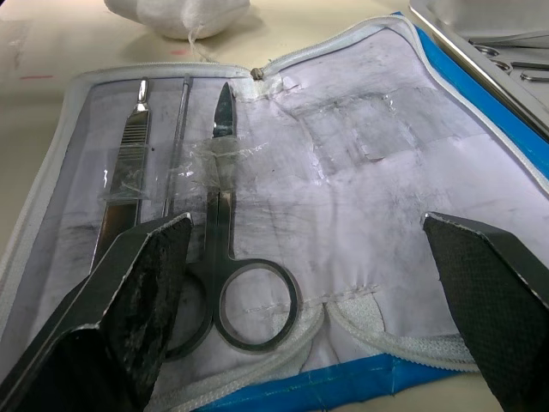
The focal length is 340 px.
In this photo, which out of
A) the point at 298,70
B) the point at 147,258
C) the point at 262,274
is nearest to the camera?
the point at 147,258

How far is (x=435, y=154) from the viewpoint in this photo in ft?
0.404

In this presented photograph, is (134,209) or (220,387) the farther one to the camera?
(134,209)

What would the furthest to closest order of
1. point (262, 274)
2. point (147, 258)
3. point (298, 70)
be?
point (298, 70) → point (262, 274) → point (147, 258)

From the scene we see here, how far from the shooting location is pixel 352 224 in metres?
0.108

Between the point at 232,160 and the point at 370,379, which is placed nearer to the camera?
the point at 370,379

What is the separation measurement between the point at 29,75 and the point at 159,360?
196 millimetres

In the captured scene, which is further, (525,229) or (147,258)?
(525,229)

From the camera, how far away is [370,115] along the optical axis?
140 millimetres

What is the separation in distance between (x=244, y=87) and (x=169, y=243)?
105 millimetres

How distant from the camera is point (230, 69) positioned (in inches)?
6.57

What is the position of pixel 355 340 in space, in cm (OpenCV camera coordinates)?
(2.1, 3.5, 8.5)

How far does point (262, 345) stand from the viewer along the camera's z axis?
8.4 cm

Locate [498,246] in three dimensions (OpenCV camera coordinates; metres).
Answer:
(0.047, 0.009, 0.068)

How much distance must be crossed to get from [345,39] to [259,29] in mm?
83

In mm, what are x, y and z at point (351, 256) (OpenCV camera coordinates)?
(23, 16, 102)

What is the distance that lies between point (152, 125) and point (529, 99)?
152 mm

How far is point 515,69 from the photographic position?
241mm

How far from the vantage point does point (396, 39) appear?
6.91 inches

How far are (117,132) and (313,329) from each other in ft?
0.345

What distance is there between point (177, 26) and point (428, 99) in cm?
15.4

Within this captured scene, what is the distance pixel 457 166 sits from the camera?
0.119 meters

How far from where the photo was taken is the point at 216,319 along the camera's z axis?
0.089 meters
